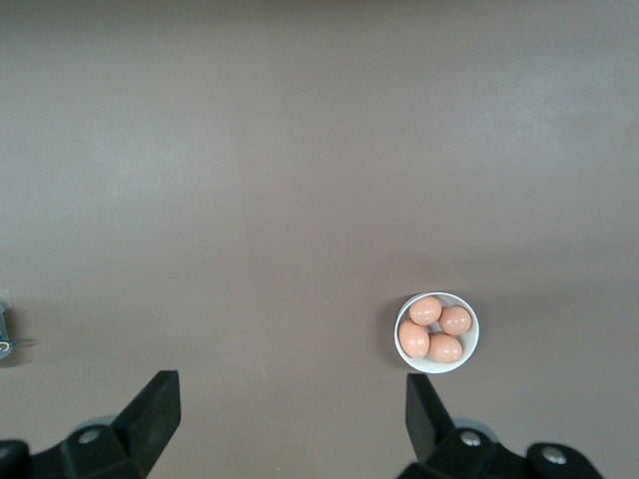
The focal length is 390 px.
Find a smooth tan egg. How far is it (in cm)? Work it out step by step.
Pixel: (413, 338)
Edges: (413, 322), (413, 357)
Apparent span = 357 - 322 = 35 px
Actual span ≈ 4.9 cm
Depth = focal length × actual span / apparent span = 390 × 4.9 / 35 = 54.6 cm
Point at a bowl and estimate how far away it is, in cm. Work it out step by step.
Pixel: (424, 364)
Edges: (436, 292), (436, 372)
Apparent span = 372 - 292 = 80 px
Actual span ≈ 11.3 cm
Depth = focal length × actual span / apparent span = 390 × 11.3 / 80 = 55.1 cm
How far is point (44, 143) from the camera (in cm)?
55.6
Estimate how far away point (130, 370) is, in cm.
60.2
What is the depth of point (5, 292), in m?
0.589
